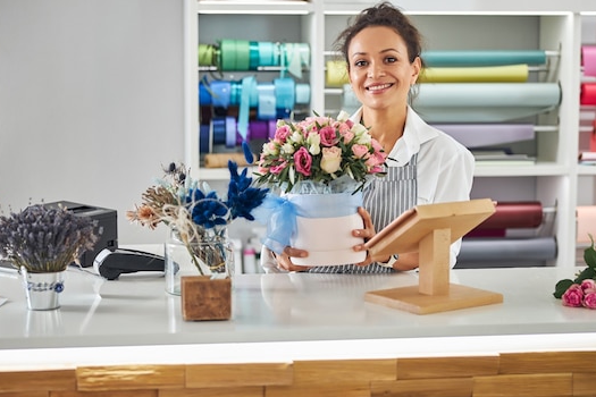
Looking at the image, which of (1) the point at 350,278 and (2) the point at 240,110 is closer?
(1) the point at 350,278

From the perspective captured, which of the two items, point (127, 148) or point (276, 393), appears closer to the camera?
point (276, 393)

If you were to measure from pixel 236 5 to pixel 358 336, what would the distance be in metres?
2.26

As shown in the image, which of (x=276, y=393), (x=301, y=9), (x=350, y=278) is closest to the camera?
(x=276, y=393)

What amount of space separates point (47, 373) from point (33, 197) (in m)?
2.56

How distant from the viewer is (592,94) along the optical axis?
4.50 meters

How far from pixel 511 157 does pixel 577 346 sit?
89.2 inches

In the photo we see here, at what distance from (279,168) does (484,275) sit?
70cm

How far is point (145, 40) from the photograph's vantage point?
15.2ft

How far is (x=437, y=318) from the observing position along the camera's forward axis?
235 centimetres

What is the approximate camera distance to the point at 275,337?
2.22 meters

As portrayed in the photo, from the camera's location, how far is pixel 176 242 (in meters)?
2.42

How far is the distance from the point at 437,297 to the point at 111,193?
2.53 meters

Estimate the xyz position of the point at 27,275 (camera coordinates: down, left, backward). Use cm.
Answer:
(18, 64, -240)

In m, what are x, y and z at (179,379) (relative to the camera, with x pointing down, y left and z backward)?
(0.40, 0.26, -2.23)

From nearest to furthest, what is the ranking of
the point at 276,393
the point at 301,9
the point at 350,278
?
the point at 276,393
the point at 350,278
the point at 301,9

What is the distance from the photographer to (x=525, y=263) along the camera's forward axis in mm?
4695

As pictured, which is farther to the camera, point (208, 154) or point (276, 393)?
point (208, 154)

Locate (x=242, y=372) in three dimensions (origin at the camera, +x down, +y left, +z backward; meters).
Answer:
(0.38, 0.12, -2.23)

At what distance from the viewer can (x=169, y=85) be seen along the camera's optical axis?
4.67 meters

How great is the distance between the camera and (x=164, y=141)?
4694 mm

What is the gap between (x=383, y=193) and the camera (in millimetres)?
3296

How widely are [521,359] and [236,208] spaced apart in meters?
0.75
